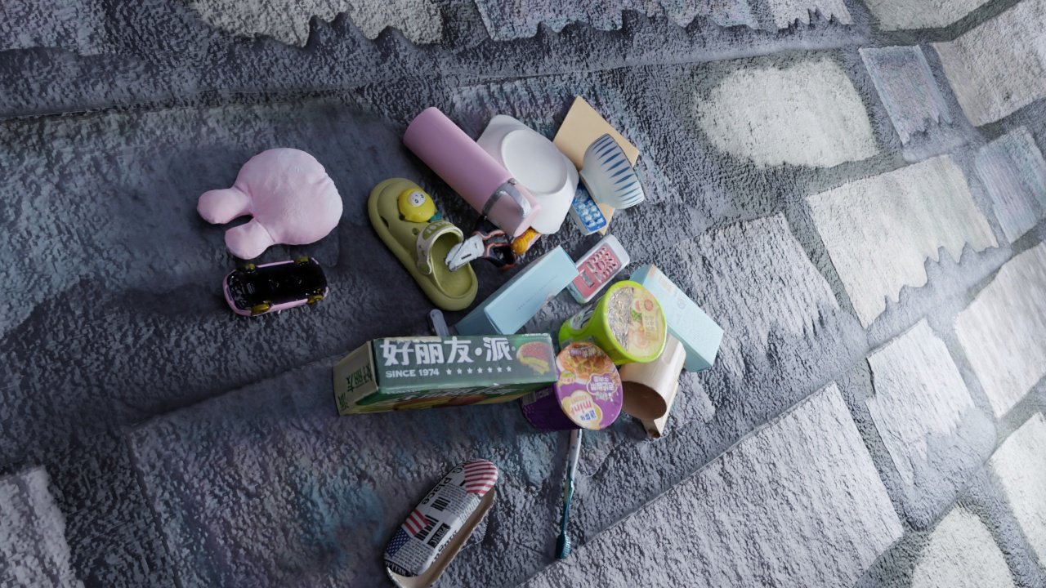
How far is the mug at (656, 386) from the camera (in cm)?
108.3
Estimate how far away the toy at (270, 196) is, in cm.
84.6
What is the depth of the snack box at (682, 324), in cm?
115.8
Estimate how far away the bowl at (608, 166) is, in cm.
113.9
